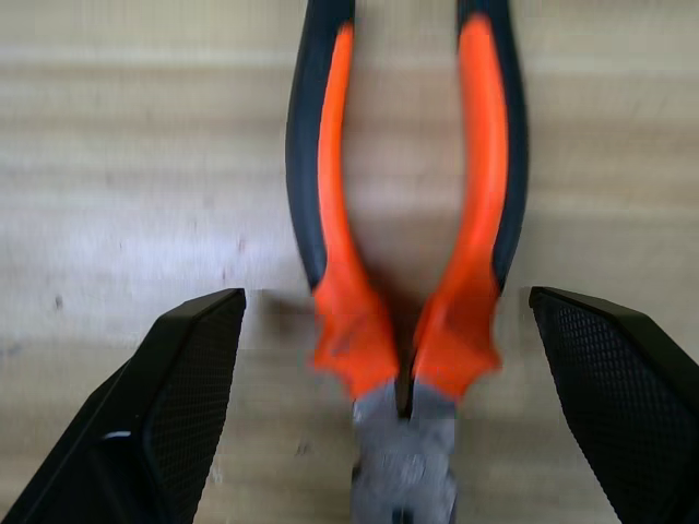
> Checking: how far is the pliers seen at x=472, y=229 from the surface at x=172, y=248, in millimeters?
80 mm.
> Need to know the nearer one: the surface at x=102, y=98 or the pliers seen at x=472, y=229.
The pliers seen at x=472, y=229.
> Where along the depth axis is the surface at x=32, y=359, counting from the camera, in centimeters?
12.0 cm.
